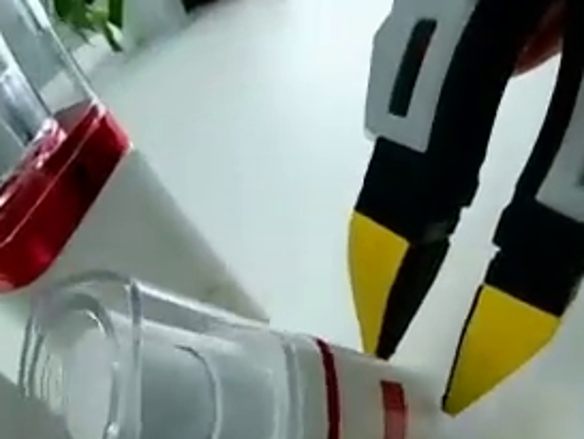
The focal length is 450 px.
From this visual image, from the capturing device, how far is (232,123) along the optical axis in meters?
0.350

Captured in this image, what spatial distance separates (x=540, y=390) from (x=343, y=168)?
0.161 m

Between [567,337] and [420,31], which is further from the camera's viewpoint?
[567,337]

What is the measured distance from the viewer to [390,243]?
118 mm

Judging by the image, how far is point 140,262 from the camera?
0.082 meters

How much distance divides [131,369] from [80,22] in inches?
32.32

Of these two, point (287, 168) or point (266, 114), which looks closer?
point (287, 168)

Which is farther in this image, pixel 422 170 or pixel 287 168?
pixel 287 168

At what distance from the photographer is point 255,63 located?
43.0 centimetres

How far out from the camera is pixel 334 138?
0.907 feet

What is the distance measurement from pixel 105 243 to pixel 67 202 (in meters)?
0.010

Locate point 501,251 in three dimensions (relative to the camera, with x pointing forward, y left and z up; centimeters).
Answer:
(9.5, -4.7, -0.7)

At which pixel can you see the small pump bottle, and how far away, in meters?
[221, 416], 0.056 meters

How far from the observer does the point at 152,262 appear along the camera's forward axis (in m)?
0.085

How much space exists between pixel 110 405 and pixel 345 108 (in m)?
0.274

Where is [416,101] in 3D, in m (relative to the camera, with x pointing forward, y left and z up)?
(0.109, -0.030, 0.030)

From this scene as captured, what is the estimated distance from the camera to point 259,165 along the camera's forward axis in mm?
288

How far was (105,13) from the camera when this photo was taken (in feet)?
2.282
